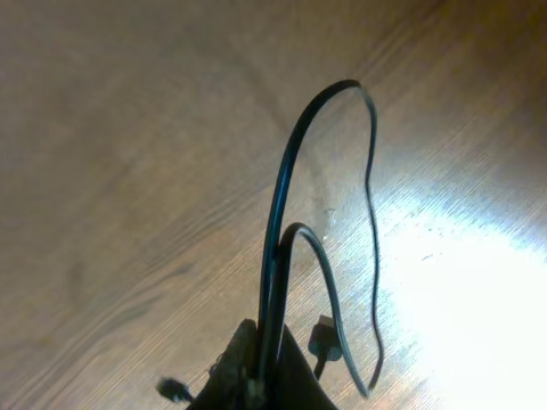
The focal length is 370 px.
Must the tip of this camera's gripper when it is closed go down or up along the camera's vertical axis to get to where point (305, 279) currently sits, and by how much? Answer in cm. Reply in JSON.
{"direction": "down", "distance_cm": 2.9}

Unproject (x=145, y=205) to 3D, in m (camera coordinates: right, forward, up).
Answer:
(-0.099, 0.284, 0.000)

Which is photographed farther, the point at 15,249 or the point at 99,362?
the point at 99,362

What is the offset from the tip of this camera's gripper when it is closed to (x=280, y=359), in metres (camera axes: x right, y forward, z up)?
(0.003, -0.024, 0.005)

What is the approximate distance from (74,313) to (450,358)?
336 mm

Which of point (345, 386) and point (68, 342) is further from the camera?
point (345, 386)

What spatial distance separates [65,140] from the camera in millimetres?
267

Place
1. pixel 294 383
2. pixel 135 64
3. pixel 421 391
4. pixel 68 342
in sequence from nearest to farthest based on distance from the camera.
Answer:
1. pixel 294 383
2. pixel 135 64
3. pixel 68 342
4. pixel 421 391

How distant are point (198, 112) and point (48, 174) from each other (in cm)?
12.0

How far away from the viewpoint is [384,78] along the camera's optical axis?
299 millimetres

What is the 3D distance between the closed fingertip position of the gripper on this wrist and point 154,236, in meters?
0.21

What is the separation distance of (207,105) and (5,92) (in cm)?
14.2

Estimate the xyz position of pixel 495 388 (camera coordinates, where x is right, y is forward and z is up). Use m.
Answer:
(0.218, 0.365, -0.181)

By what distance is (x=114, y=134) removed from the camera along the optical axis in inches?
10.71

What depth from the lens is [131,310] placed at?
0.965ft

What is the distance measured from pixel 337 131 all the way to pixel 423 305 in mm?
177

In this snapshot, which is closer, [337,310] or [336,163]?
[336,163]

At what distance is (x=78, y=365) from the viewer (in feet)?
0.96

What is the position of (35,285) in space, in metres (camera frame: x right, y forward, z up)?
(-0.182, 0.279, -0.062)

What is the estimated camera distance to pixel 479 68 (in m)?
0.31

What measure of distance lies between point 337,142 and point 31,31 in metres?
0.24

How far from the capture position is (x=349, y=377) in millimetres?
336

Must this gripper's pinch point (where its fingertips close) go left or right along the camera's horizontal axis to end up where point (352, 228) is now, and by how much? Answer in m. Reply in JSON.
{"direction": "right", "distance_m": 0.069}

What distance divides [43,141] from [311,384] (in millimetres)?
277

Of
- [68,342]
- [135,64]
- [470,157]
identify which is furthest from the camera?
[470,157]

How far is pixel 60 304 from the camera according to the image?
28.4 cm

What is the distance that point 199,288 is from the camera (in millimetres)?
301
